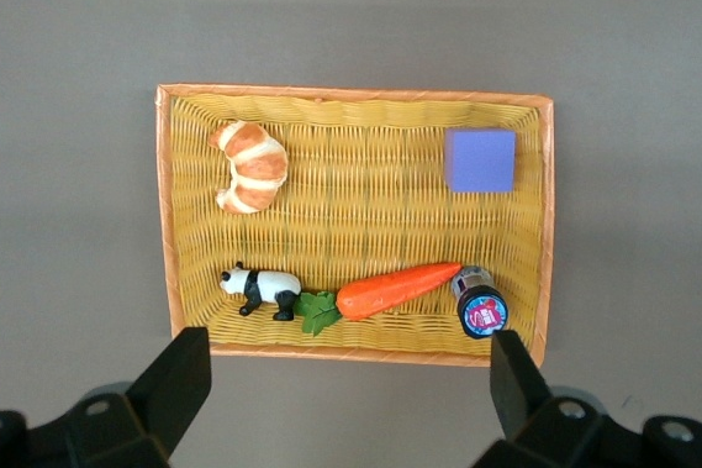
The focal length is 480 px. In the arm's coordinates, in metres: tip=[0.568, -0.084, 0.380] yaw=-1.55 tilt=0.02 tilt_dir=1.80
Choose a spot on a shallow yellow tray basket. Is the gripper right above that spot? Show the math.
Shallow yellow tray basket: at (364, 208)
Going straight down, the gripper lands at: (377, 201)
Offset right in the image: about -0.014 m
Offset up in the image: about -0.008 m
Image right, in the arm's axes = (cos(yaw), sin(yaw)) = (cos(-1.55), sin(-1.55)) = (0.021, -1.000)
Image up, in the arm's axes = (-sin(yaw), cos(yaw)) = (1.000, 0.021)
Move = offset right * image right + offset up * image up = -0.014 * (0.021, -1.000) + (-0.008) * (1.000, 0.021) = (-0.008, 0.014) m
Target = tip + move = (0.568, -0.084) + (-0.008, 0.014) = (0.560, -0.070) m
Length of the move = sqrt((-0.008)^2 + 0.014^2) = 0.016 m
Lined up (within 0.02 m)? 0.016 < 0.02, so yes
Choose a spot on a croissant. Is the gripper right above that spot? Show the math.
Croissant: at (257, 156)
Going straight down, the gripper lands at: (377, 201)
Offset right in the image: about -0.120 m
Offset up in the image: about 0.056 m
Image right, in the arm's axes = (cos(yaw), sin(yaw)) = (cos(-1.55), sin(-1.55)) = (0.021, -1.000)
Image up, in the arm's axes = (-sin(yaw), cos(yaw)) = (1.000, 0.021)
Move = offset right * image right + offset up * image up = -0.120 * (0.021, -1.000) + 0.056 * (1.000, 0.021) = (0.053, 0.121) m
Target = tip + move = (0.568, -0.084) + (0.053, 0.121) = (0.621, 0.037) m
Length of the move = sqrt(0.053^2 + 0.121^2) = 0.132 m
Lined up (within 0.02 m)? 0.132 >= 0.02, so no
